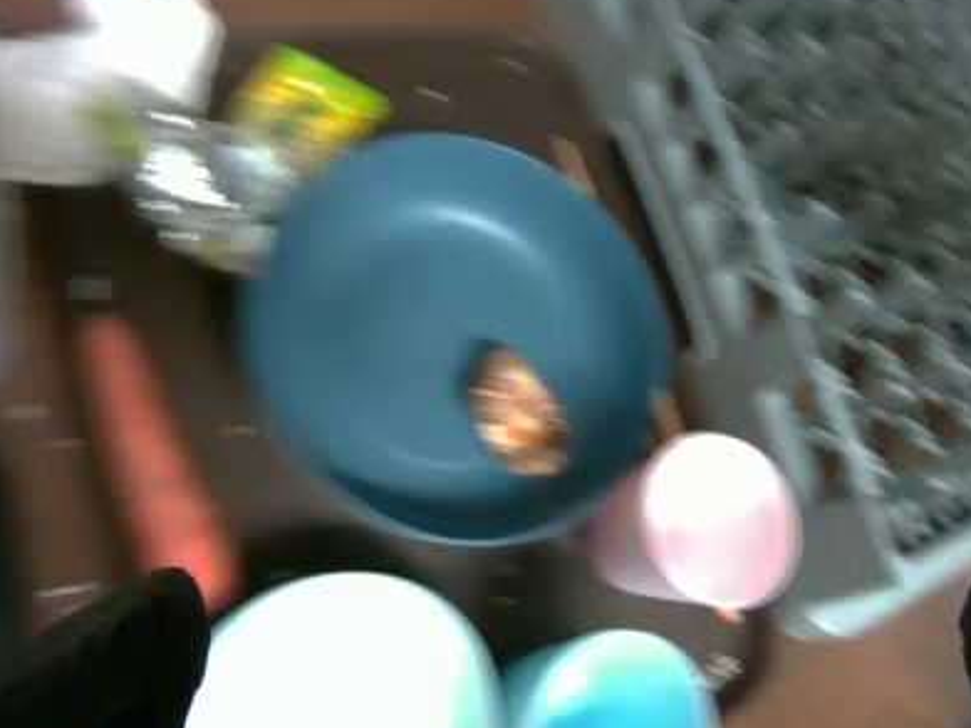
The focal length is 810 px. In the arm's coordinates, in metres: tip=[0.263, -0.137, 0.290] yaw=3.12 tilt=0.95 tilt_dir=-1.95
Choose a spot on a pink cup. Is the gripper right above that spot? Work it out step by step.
Pink cup: pixel (694, 536)
Going straight down, the gripper lands at: (292, 657)
Error right in the picture ≈ 0.154 m
Error up in the picture ≈ 0.052 m
Picture right, in the arm's axes = (cos(yaw), sin(yaw)) = (cos(3.12), sin(3.12)) = (-1.000, 0.022)
Picture up, in the arm's axes = (-sin(yaw), cos(yaw)) = (-0.022, -1.000)
Move = error right × picture right + error up × picture up = 0.154 × (-1.000, 0.022) + 0.052 × (-0.022, -1.000) = (-0.155, -0.049) m
Goal = tip + move = (0.263, -0.137) + (-0.155, -0.049) = (0.108, -0.186) m
Length of the move = √((-0.155)² + (-0.049)²) = 0.163 m
Lined up (within 0.02 m)? 0.163 ≥ 0.02, so no
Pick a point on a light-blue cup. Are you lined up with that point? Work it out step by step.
Light-blue cup: pixel (613, 714)
Going straight down, the gripper lands at: (292, 657)
Error right in the picture ≈ 0.128 m
Error up in the picture ≈ -0.019 m
Picture right, in the arm's axes = (cos(yaw), sin(yaw)) = (cos(3.12), sin(3.12)) = (-1.000, 0.022)
Picture up, in the arm's axes = (-sin(yaw), cos(yaw)) = (-0.022, -1.000)
Move = error right × picture right + error up × picture up = 0.128 × (-1.000, 0.022) + (-0.019) × (-0.022, -1.000) = (-0.128, 0.022) m
Goal = tip + move = (0.263, -0.137) + (-0.128, 0.022) = (0.135, -0.115) m
Length of the move = √((-0.128)² + 0.022²) = 0.130 m
Lined up (within 0.02 m)? 0.130 ≥ 0.02, so no
